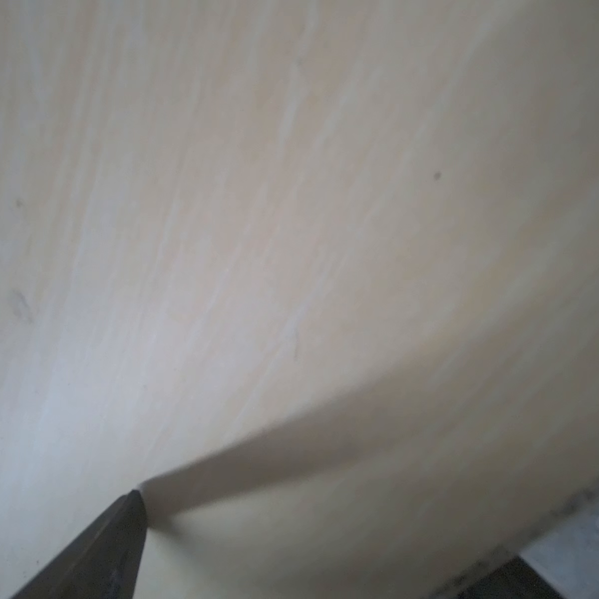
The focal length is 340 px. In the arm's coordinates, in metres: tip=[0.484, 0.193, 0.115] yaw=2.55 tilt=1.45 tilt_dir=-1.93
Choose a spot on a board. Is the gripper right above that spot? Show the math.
Board: pixel (387, 246)
Where the gripper would land: (288, 506)
Error right in the picture ~ 0.070 m
Error up in the picture ~ 0.017 m
Picture right, in the arm's axes = (cos(yaw), sin(yaw)) = (cos(2.55), sin(2.55)) = (-0.830, 0.558)
Picture up, in the arm's axes = (-sin(yaw), cos(yaw)) = (-0.558, -0.830)
Move = error right * picture right + error up * picture up = 0.070 * (-0.830, 0.558) + 0.017 * (-0.558, -0.830) = (-0.068, 0.025) m
Goal = tip + move = (0.484, 0.193) + (-0.068, 0.025) = (0.416, 0.218) m
Distance to move = sqrt((-0.068)**2 + 0.025**2) = 0.072 m
Lined up (within 0.02 m)? 0.072 >= 0.02, so no
